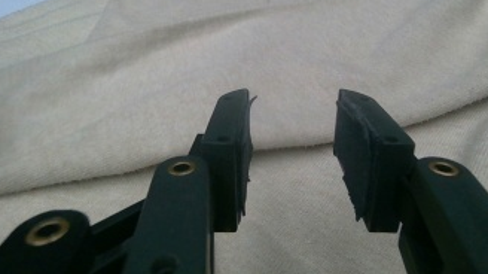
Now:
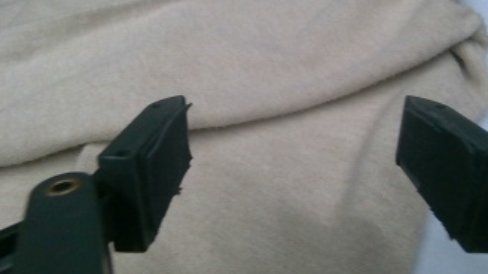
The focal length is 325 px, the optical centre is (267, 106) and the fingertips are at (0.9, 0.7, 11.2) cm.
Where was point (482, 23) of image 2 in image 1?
out of view
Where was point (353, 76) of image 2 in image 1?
[439, 99]
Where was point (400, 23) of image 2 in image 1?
[478, 45]
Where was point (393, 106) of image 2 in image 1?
[487, 132]
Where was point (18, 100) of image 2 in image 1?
[112, 112]
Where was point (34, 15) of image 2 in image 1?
[111, 28]
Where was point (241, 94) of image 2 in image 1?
[326, 114]
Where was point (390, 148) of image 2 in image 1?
out of view
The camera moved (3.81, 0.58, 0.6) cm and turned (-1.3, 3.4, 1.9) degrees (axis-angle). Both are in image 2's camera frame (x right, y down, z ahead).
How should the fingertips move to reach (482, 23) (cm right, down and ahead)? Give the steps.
Match in image 1: out of view, so can't triangulate
Estimated depth ~ 19.2 cm
Right of the camera ~ 12.9 cm
Down from the camera ~ -5.0 cm
Offset = (right, down, depth) - fingertips = (12.9, -5.0, 19.2) - (0.9, 0.7, 11.2) = (12.0, -5.7, 8.0) cm
Would the fingertips close on that exact spot? no
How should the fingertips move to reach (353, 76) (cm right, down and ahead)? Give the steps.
Match in image 1: (439, 99)
Lens distortion: small
Without the rotation = (439, 99) rotated by (1.3, -3.4, -1.9) degrees = (415, 87)
Disparity in x = 415 - 353 = 62 px
Pixels from centre = 415 - 267 = 148 px
Depth = (focal length * move right - pixels from centre * move ahead) / disparity = (325 * 3.81 - 148 * 0.6) / 62 = (1238.25 - 88.8) / 62 = 1149.45 / 62 = 18.5 cm
Right of the camera = (x - centre x) * depth / focal length = (353 - 267) * 18.5 / 325 = 4.9 cm
Down from the camera = (y - centre y) * depth / focal length = (76 - 106) * 18.5 / 325 = -1.7 cm
Offset = (right, down, depth) - fingertips = (4.9, -1.7, 18.5) - (0.9, 0.7, 11.2) = (4.0, -2.4, 7.3) cm
Would the fingertips close on that exact spot? no
